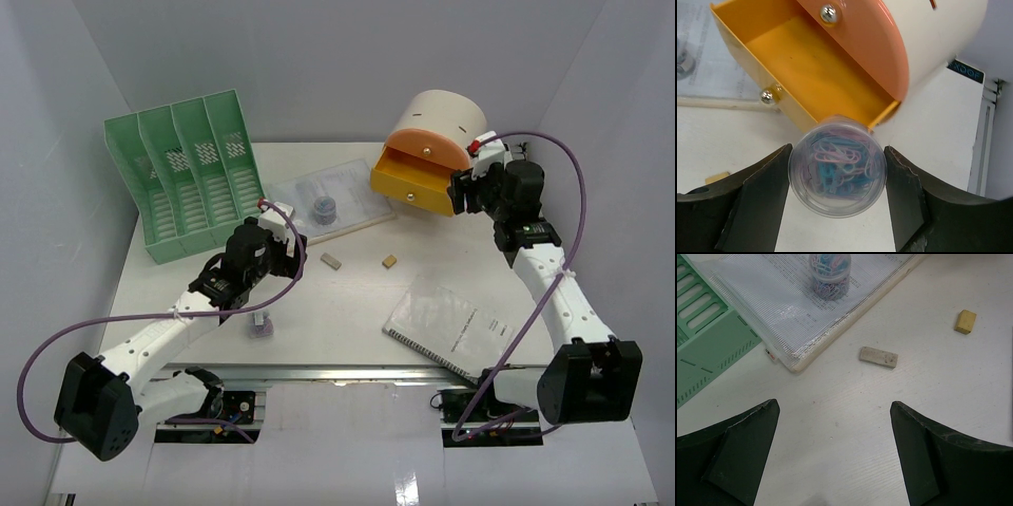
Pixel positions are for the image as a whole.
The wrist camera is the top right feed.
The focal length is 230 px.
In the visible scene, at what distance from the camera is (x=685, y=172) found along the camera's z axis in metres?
0.340

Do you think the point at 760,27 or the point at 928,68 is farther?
the point at 760,27

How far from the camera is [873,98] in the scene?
0.323 metres

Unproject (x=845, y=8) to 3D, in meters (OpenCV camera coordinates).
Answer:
(0.001, -0.112, 0.213)

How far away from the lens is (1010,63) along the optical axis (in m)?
0.490

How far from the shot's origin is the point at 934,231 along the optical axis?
0.065 m

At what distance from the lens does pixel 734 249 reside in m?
0.075

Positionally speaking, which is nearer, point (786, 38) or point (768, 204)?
point (768, 204)

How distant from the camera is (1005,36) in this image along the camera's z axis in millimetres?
445

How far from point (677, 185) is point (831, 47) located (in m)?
0.307

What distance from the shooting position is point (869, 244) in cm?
34.9

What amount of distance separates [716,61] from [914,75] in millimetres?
357

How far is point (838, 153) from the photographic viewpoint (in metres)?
0.133

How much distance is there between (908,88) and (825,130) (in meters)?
0.127

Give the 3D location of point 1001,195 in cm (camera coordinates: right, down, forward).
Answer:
(29.5, 13.1, 41.6)

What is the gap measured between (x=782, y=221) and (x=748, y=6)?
29.8 centimetres

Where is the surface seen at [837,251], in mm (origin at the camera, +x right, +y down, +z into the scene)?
(-11, 190, 339)

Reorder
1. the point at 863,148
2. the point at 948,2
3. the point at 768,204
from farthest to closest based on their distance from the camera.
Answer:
1. the point at 948,2
2. the point at 863,148
3. the point at 768,204

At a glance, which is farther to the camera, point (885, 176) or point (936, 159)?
point (936, 159)

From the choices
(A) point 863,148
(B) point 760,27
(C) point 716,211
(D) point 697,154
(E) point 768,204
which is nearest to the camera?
(C) point 716,211

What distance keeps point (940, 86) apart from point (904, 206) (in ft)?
1.441

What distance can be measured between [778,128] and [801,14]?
0.615 ft

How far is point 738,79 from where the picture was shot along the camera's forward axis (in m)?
0.401
